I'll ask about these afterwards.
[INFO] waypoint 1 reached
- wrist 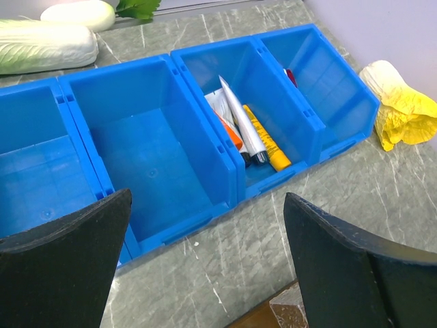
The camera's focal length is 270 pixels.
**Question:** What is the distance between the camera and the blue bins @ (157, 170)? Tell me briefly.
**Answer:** 427 mm or so.

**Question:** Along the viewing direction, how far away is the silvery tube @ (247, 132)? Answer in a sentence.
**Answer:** Its depth is about 451 mm.

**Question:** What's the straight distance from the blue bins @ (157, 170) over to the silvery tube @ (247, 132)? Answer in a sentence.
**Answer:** That's roughly 161 mm.

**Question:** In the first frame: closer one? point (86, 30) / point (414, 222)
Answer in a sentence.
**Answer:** Point (86, 30) is the nearer one.

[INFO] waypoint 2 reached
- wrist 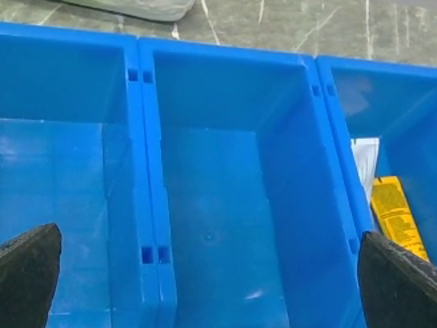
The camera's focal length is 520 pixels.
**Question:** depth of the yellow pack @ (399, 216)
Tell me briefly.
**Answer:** 520 mm from the camera.

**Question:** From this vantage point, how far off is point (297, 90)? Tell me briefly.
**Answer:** Maybe 452 mm.

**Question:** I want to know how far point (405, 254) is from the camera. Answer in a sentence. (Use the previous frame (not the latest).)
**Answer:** It's about 68 mm away.

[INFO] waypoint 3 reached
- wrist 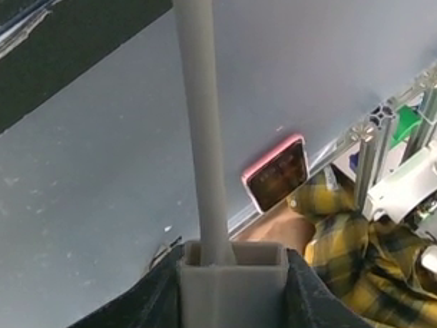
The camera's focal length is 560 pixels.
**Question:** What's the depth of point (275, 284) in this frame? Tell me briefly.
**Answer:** Depth: 121 mm.

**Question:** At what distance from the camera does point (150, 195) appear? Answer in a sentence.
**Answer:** It's about 483 mm away.

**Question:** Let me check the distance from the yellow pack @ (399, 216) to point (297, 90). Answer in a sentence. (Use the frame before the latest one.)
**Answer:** I'd say 176 mm.

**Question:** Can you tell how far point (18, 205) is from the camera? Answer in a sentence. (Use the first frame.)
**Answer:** Its depth is about 358 mm.

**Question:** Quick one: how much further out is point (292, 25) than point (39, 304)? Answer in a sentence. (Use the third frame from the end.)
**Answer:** Point (292, 25) is farther by 613 mm.

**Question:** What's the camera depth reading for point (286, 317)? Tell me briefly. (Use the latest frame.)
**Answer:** Roughly 114 mm from the viewpoint.

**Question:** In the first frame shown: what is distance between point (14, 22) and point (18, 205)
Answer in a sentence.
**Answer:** That's roughly 273 mm.

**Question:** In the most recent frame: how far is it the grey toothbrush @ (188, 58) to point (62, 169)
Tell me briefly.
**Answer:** Around 285 mm, point to point.

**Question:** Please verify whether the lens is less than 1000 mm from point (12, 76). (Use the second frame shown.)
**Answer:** Yes

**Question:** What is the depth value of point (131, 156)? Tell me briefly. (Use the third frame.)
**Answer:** About 415 mm.

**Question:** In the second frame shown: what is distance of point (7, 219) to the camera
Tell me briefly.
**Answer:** 416 mm from the camera.

